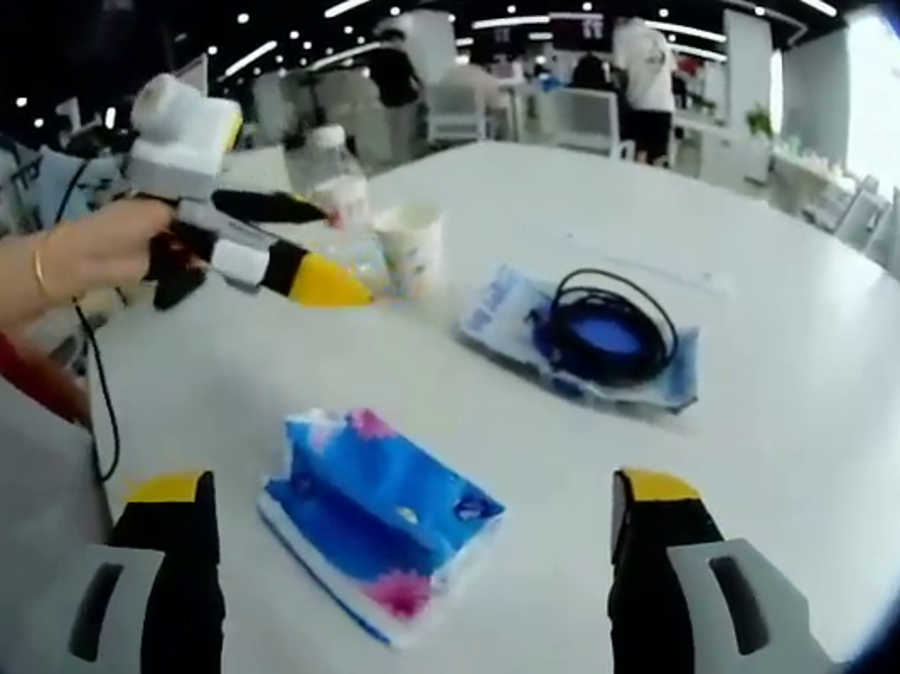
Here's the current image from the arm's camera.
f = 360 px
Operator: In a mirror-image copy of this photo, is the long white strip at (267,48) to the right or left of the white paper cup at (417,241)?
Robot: right
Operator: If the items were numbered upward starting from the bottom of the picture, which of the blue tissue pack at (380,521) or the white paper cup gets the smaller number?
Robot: the blue tissue pack
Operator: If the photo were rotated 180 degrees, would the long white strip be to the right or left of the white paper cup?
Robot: right
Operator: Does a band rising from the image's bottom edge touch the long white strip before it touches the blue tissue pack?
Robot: no
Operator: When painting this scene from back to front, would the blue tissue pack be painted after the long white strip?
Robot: yes
